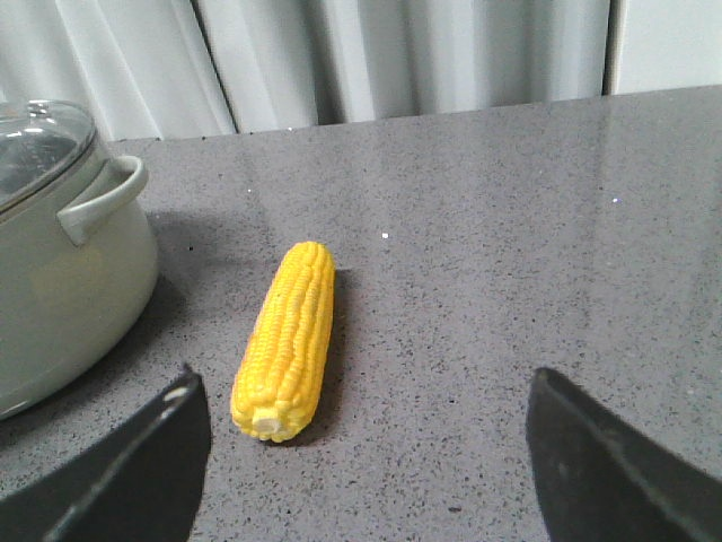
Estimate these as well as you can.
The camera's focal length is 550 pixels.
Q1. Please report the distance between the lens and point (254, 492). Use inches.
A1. approx. 11.8 in

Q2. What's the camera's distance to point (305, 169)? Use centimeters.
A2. approx. 60.4 cm

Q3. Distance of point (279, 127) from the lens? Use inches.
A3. approx. 28.1 in

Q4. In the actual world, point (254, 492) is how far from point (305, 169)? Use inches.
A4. approx. 14.9 in

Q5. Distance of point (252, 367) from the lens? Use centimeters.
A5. approx. 30.9 cm

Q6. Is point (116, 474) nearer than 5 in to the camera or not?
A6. yes

